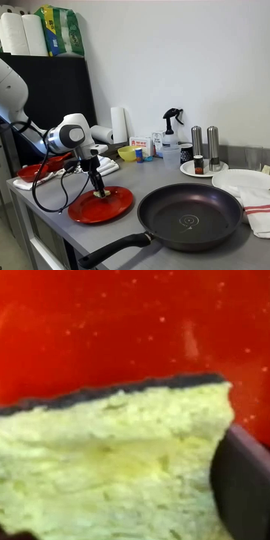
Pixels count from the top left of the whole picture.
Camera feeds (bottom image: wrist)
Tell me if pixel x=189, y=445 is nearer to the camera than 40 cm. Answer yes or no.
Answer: yes
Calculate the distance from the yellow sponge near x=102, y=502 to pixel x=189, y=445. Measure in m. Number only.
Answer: 0.027
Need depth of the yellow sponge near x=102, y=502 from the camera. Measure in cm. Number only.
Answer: 16.3
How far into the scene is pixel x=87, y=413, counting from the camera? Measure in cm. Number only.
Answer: 15.3
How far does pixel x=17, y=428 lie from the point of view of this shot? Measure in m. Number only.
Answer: 0.150
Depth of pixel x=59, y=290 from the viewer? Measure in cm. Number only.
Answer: 17.4
